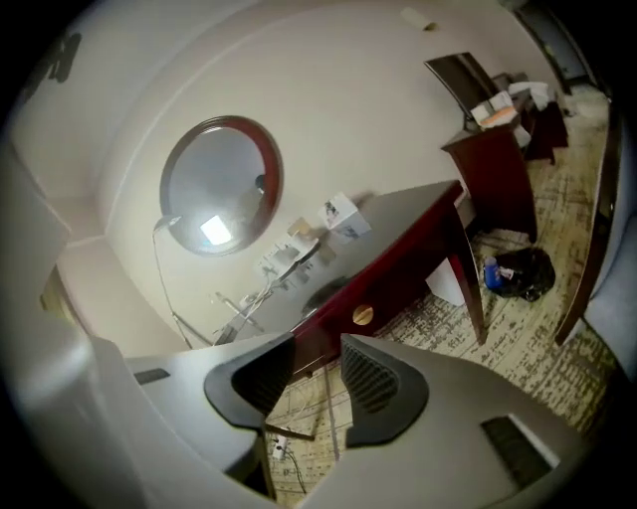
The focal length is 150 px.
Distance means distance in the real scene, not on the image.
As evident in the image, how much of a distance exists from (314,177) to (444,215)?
2.088 feet

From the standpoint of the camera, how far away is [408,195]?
33.5cm

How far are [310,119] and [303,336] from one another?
931 millimetres

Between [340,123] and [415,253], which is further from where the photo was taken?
[340,123]

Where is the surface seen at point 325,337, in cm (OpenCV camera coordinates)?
(1.4, 14.4, 26.0)

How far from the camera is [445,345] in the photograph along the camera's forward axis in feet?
1.845

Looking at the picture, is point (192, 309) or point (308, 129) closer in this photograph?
point (308, 129)

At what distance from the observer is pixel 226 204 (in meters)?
0.710

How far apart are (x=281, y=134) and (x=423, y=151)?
79.4 cm

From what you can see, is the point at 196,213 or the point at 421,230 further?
the point at 196,213

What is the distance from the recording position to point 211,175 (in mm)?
662

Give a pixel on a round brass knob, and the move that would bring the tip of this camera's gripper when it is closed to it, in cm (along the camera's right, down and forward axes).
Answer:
[363,315], offset (8.8, 4.7, 14.7)

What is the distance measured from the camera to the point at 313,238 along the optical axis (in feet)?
2.560

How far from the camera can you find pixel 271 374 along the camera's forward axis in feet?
0.235

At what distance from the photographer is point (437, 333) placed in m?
0.644

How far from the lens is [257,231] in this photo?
754 millimetres

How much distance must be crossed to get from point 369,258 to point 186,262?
1.085m

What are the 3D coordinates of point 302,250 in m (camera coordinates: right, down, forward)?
(-0.074, -0.044, 0.682)
